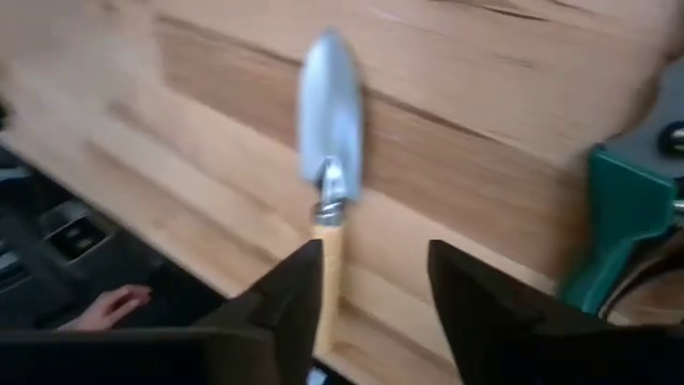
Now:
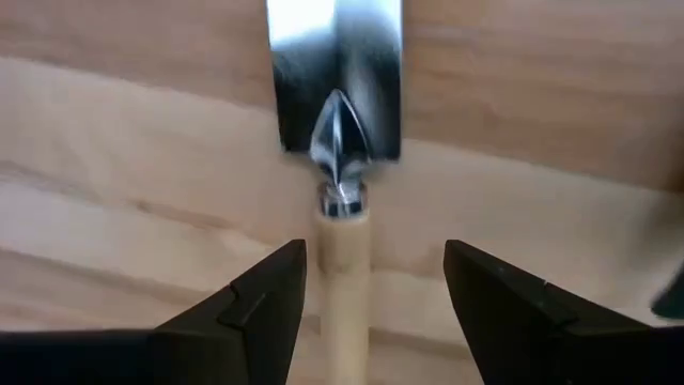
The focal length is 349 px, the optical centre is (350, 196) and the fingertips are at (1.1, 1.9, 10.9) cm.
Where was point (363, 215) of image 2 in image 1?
[340, 226]
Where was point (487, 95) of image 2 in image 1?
[415, 176]
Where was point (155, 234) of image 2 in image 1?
[233, 201]
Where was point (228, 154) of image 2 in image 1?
[273, 169]
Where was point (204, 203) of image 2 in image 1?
[260, 192]
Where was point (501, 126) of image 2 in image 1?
[423, 196]
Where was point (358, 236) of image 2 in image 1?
[335, 239]
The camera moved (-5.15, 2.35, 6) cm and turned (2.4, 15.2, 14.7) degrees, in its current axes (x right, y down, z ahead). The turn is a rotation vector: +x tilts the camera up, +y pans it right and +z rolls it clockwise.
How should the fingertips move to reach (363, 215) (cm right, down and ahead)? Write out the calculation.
In image 1: (340, 226)
Lens distortion: small
Corrected for the turn = (340, 226) rotated by (-2.4, -15.2, -14.7) degrees = (256, 256)
Disparity in x = 256 - 363 = -107 px
Pixels from centre = 256 - 350 = -94 px
Depth = (focal length * move right - pixels from centre * move ahead) / disparity = (349 * (-5.15) - (-94) * 6) / (-107) = (-1797.35 - (-564)) / (-107) = -1233.35 / (-107) = 11.5 cm
Right of the camera = (x - centre x) * depth / focal length = (363 - 350) * 11.5 / 349 = 0.4 cm
Down from the camera = (y - centre y) * depth / focal length = (215 - 196) * 11.5 / 349 = 0.6 cm
Offset = (right, down, depth) - fingertips = (0.4, 0.6, 11.5) - (1.1, 1.9, 10.9) = (-0.7, -1.3, 0.6) cm
Would closing now pinch that exact spot? maybe
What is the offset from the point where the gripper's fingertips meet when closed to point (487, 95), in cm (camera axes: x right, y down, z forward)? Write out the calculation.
In image 1: (415, 176)
Lens distortion: small
Corrected for the turn = (415, 176) rotated by (-2.4, -15.2, -14.7) degrees = (317, 187)
Disparity in x = 317 - 487 = -170 px
Pixels from centre = 317 - 350 = -33 px
Depth = (focal length * move right - pixels from centre * move ahead) / disparity = (349 * (-5.15) - (-33) * 6) / (-170) = (-1797.35 - (-198)) / (-170) = -1599.35 / (-170) = 9.4 cm
Right of the camera = (x - centre x) * depth / focal length = (487 - 350) * 9.4 / 349 = 3.7 cm
Down from the camera = (y - centre y) * depth / focal length = (95 - 196) * 9.4 / 349 = -2.7 cm
Offset = (right, down, depth) - fingertips = (3.7, -2.7, 9.4) - (1.1, 1.9, 10.9) = (2.6, -4.6, -1.5) cm
Would closing now pinch that exact spot? no
